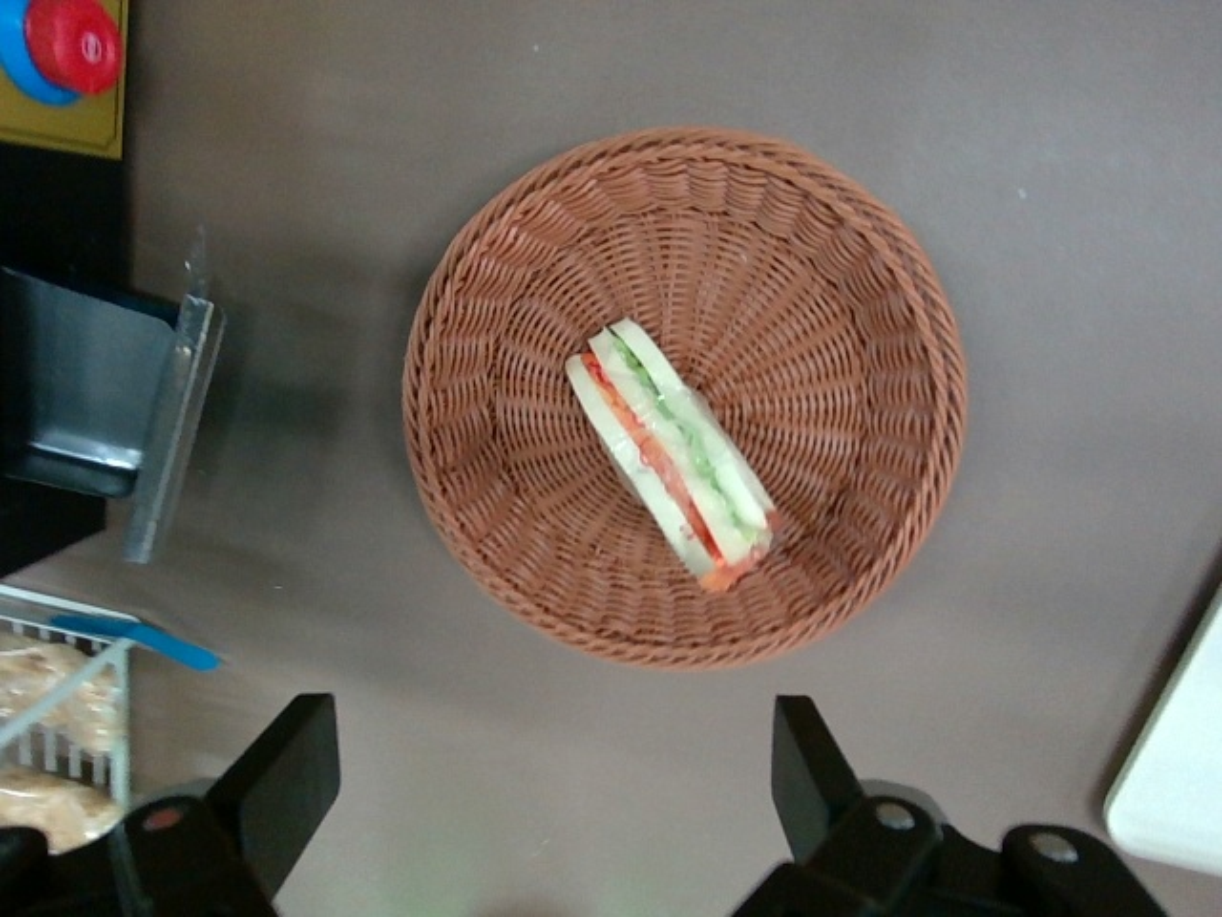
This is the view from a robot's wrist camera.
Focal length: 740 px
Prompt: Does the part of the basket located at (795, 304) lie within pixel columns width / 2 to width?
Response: Yes

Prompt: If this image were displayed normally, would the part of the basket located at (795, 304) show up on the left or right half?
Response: Right

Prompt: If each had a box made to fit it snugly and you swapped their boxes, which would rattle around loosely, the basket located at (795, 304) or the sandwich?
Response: The sandwich

